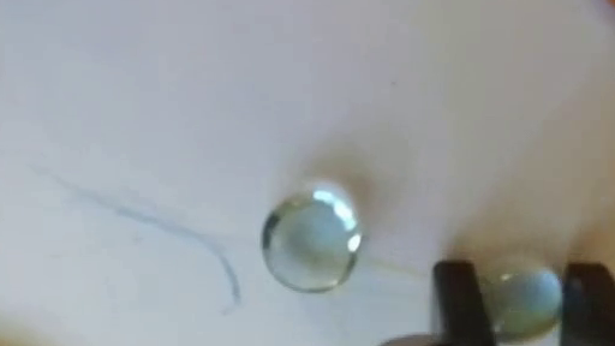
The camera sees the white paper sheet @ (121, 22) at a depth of 151 millimeters.
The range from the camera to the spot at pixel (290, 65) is 154 millimeters.
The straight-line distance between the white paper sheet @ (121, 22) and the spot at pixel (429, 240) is 67 millimeters.
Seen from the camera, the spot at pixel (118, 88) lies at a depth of 155 millimeters.
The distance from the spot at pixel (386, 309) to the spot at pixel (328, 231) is 23 millimeters.
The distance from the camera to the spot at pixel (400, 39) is 152 millimeters.
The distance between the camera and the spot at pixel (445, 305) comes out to 147 millimeters.
